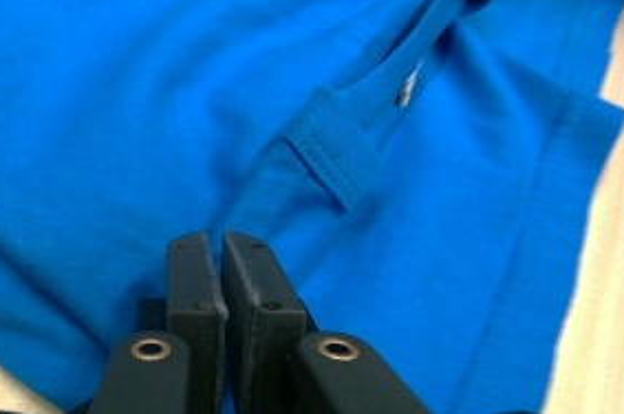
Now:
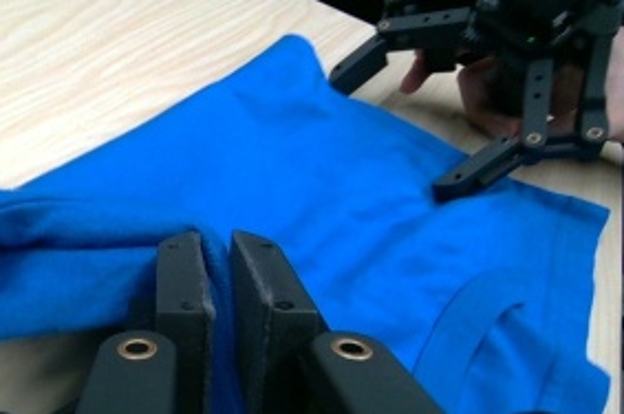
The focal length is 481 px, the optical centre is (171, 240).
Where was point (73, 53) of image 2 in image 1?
out of view
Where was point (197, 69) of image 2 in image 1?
out of view
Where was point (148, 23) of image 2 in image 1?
out of view
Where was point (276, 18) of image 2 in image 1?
out of view
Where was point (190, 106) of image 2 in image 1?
out of view
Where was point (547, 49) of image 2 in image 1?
out of view
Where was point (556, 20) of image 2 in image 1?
out of view
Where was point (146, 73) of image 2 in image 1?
out of view
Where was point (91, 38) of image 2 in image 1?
out of view
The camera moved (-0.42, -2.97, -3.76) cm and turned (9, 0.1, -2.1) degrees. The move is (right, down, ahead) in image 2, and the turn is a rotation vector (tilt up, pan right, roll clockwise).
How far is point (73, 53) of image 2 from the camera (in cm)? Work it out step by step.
Match in image 1: out of view, so can't triangulate
Estimated depth ≈ 29.6 cm
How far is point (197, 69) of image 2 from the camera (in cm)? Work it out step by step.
Match in image 1: out of view, so can't triangulate
Estimated depth ≈ 31.0 cm
